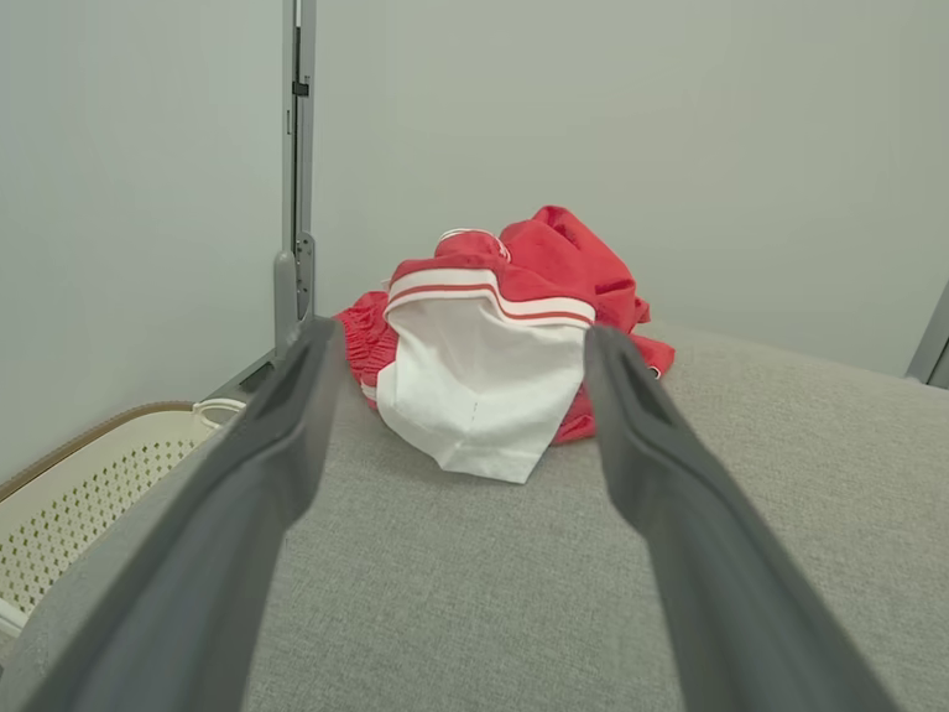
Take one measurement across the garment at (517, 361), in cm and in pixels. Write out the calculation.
True size ≈ 14.2 cm
Edges: (437, 247), (572, 440)
Apparent size = √((572 - 437)² + (440 - 247)²) = 236 px
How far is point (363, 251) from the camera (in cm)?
106.7
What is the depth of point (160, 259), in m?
0.724
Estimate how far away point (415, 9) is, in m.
0.882
